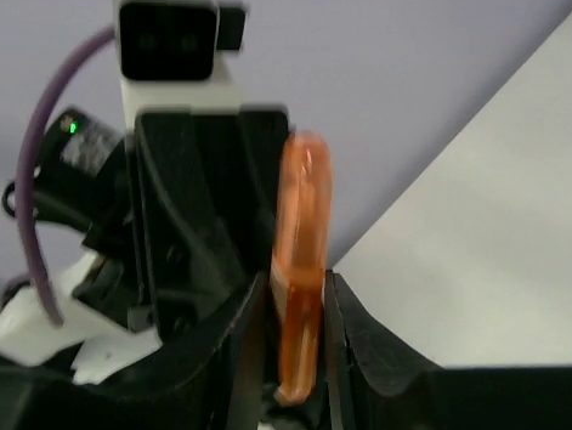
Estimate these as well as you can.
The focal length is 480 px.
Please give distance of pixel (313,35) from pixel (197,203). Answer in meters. Around 0.511 meters
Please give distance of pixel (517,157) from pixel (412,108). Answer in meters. Around 0.183 meters
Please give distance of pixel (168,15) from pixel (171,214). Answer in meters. Around 0.087 meters
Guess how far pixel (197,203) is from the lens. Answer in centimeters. Around 18.3 centimeters
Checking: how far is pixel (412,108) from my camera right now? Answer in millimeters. Around 698 millimeters
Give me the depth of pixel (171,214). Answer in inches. Around 7.2 inches
